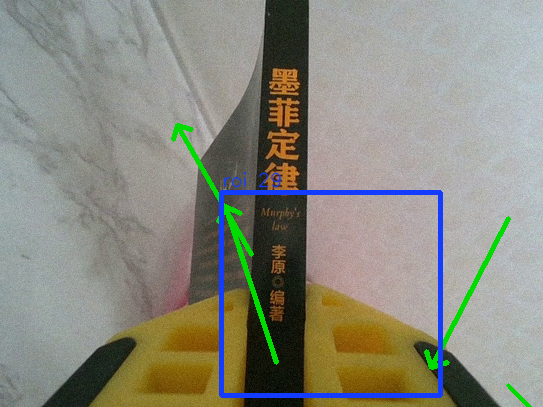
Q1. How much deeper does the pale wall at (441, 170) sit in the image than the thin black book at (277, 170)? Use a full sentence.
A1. The extra depth of the pale wall at (441, 170) over the thin black book at (277, 170) is 315 millimetres.

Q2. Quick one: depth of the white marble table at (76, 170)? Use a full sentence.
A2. The white marble table at (76, 170) appears at a camera distance of 277 millimetres.

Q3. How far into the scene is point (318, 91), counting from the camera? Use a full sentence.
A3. Point (318, 91) appears at a camera distance of 408 millimetres.

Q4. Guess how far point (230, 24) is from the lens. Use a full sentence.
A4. Looking through the camera, point (230, 24) is about 406 millimetres away.

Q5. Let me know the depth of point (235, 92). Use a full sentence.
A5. The estimated depth of point (235, 92) from the camera is 443 millimetres.

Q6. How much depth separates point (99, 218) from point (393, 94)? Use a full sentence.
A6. The depth offset of point (393, 94) relative to point (99, 218) is 92 millimetres.

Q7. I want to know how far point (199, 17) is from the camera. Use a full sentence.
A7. Measured from the camera, point (199, 17) is 414 millimetres away.

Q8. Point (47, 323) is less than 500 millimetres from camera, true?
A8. Yes.

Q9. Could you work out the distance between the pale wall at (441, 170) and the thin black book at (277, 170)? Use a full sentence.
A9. A straight line from the pale wall at (441, 170) to the thin black book at (277, 170) would be 378 millimetres long.

